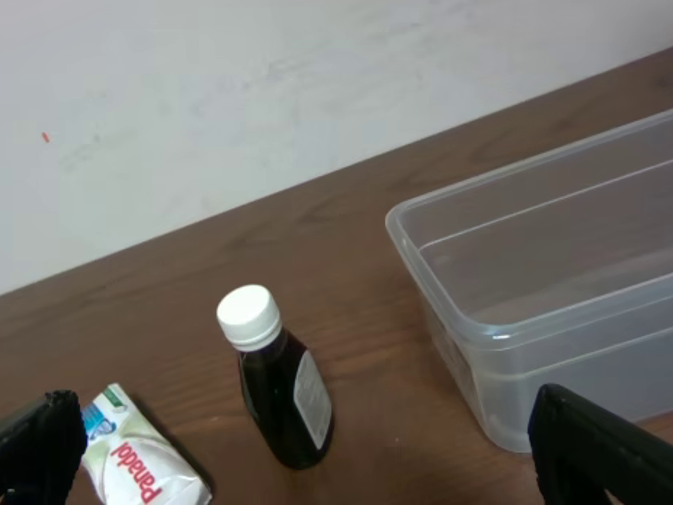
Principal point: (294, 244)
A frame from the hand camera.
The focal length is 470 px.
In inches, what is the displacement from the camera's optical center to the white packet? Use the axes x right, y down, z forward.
-3.5, 5.3, 10.7
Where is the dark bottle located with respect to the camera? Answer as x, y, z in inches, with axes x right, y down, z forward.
-0.2, 3.3, 9.9
